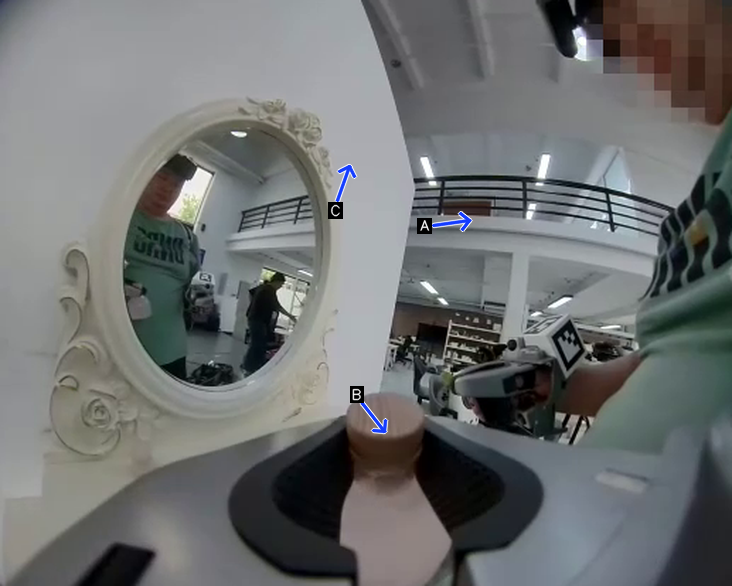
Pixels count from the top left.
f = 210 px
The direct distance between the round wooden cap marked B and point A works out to 10.9 ft.
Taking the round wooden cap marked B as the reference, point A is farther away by 9.1 ft.
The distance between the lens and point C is 2.1 ft.
